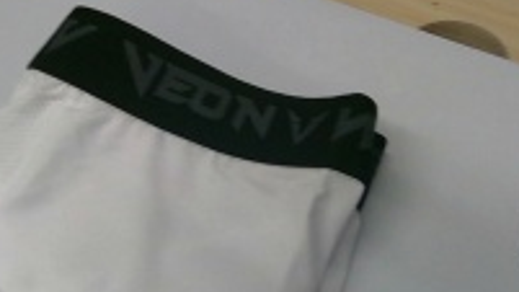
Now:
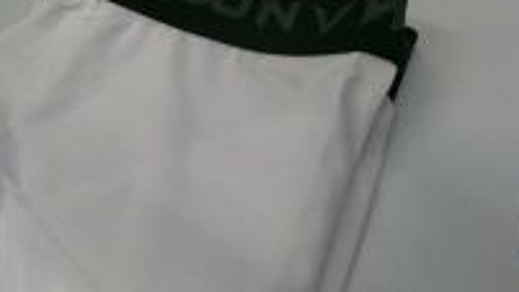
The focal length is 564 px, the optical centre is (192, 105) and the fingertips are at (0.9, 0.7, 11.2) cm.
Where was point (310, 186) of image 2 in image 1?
out of view
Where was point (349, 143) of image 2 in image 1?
[316, 259]
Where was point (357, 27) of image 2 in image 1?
[329, 141]
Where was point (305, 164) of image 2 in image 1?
[274, 274]
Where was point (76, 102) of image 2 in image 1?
[54, 194]
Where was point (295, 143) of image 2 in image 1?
[265, 252]
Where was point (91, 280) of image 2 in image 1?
out of view
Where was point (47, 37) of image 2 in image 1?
[29, 125]
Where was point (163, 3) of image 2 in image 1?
[143, 101]
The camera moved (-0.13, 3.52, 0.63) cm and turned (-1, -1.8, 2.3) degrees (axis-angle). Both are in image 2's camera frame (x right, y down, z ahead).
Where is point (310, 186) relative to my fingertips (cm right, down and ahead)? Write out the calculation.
Match in image 1: out of view, so can't triangulate
Estimated depth ≈ 19.0 cm
Right of the camera = (x - centre x) · depth / focal length = (310 - 192) · 19.0 / 564 = 4.0 cm
Down from the camera = (y - centre y) · depth / focal length = (186 - 105) · 19.0 / 564 = 2.7 cm
From the fingertips = (right, down, depth) - fingertips = (4.0, 2.7, 19.0) - (0.9, 0.7, 11.2) = (3.1, 2.0, 7.8) cm
Is that point where the fingertips would close? no
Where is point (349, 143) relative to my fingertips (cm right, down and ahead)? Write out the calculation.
Match in image 1: (316, 259)
Lens distortion: small
Corrected for the turn = (316, 259) rotated by (1, 1.8, -2.3) degrees = (340, 244)
Shift in y = 244 - 143 = 101 px
Pixels from centre = 244 - 105 = 139 px
Depth = (focal length · move down - pixels from centre · move ahead) / shift = (564 · 3.52 - 139 · 0.63) / 101 = (1985.28 - 87.57) / 101 = 1897.71 / 101 = 18.8 cm
Right of the camera = (x - centre x) · depth / focal length = (349 - 192) · 18.8 / 564 = 5.2 cm
Down from the camera = (y - centre y) · depth / focal length = (143 - 105) · 18.8 / 564 = 1.3 cm
From the fingertips = (right, down, depth) - fingertips = (5.2, 1.3, 18.8) - (0.9, 0.7, 11.2) = (4.3, 0.6, 7.6) cm
Is that point where the fingertips would close? no
